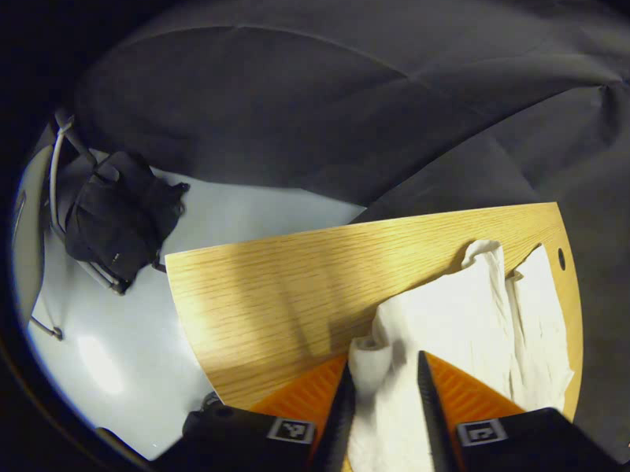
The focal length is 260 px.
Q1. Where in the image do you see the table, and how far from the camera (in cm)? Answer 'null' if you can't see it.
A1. (263, 293), 13.8 centimetres

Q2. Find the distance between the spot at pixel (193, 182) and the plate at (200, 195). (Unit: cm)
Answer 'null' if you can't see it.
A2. null

